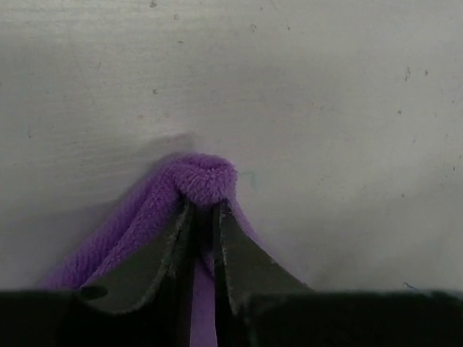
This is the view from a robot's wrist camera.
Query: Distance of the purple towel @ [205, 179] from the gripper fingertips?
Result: 13 millimetres.
